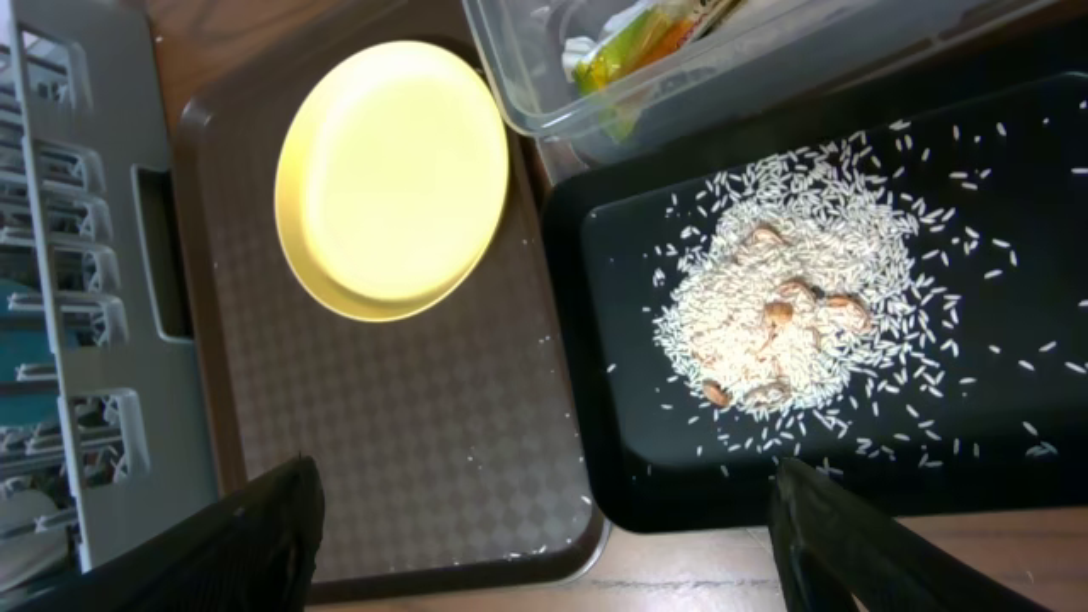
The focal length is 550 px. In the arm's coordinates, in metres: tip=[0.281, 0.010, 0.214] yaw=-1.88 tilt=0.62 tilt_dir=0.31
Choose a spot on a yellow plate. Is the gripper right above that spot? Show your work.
Yellow plate: at (391, 172)
Where the gripper would land: (695, 392)
Error right in the image ≈ -0.200 m
Error up in the image ≈ 0.141 m
Image right, in the arm's axes = (cos(yaw), sin(yaw)) = (cos(-1.88), sin(-1.88)) = (-0.304, -0.953)
Image up, in the arm's axes = (-sin(yaw), cos(yaw)) = (0.953, -0.304)
Move = error right × image right + error up × image up = -0.200 × (-0.304, -0.953) + 0.141 × (0.953, -0.304) = (0.195, 0.148) m
Goal = tip + move = (0.281, 0.010) + (0.195, 0.148) = (0.476, 0.158) m
Length of the move = √(0.195² + 0.148²) = 0.245 m
Lined up (within 0.02 m)? 0.245 ≥ 0.02, so no
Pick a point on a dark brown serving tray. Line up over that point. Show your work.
Dark brown serving tray: at (420, 402)
Where the gripper would land: (695, 392)
Error right in the image ≈ -0.177 m
Error up in the image ≈ -0.015 m
Image right, in the arm's axes = (cos(yaw), sin(yaw)) = (cos(-1.88), sin(-1.88)) = (-0.304, -0.953)
Image up, in the arm's axes = (-sin(yaw), cos(yaw)) = (0.953, -0.304)
Move = error right × image right + error up × image up = -0.177 × (-0.304, -0.953) + (-0.015) × (0.953, -0.304) = (0.040, 0.173) m
Goal = tip + move = (0.281, 0.010) + (0.040, 0.173) = (0.321, 0.183) m
Length of the move = √(0.040² + 0.173²) = 0.178 m
Lined up to begin with (within 0.02 m)? 0.178 ≥ 0.02, so no
